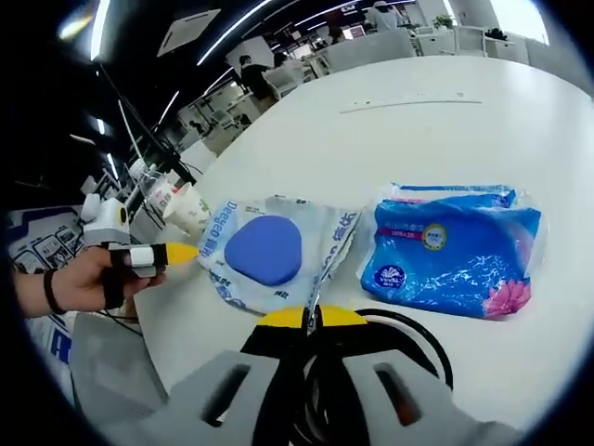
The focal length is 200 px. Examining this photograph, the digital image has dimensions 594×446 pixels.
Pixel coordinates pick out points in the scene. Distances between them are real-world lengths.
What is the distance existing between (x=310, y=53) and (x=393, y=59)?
2.81 m

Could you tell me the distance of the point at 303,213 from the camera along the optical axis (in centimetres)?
19.6

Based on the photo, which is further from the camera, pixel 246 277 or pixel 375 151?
pixel 375 151

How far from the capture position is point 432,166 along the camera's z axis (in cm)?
16.8

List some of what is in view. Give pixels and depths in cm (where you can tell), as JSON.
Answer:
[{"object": "black cable coil", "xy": [413, 339]}, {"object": "blue tissue pack", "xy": [455, 246], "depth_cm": 10.4}, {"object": "white table", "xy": [408, 139], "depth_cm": 21.2}]

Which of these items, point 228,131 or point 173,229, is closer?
point 173,229

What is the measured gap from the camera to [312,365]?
102mm

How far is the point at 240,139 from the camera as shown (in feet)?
2.02

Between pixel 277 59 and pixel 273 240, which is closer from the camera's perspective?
pixel 273 240

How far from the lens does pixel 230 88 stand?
3963 millimetres

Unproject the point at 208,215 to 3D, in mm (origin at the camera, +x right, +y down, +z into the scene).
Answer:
(-144, -4, 265)

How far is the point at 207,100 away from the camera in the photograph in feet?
13.20

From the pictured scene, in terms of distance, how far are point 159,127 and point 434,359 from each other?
600.5cm

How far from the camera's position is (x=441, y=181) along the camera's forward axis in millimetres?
153

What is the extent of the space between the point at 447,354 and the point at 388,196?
14.3 centimetres

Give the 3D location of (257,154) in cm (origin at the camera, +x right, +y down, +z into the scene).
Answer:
(-10.9, -14.3, 41.8)

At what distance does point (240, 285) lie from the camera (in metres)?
0.18
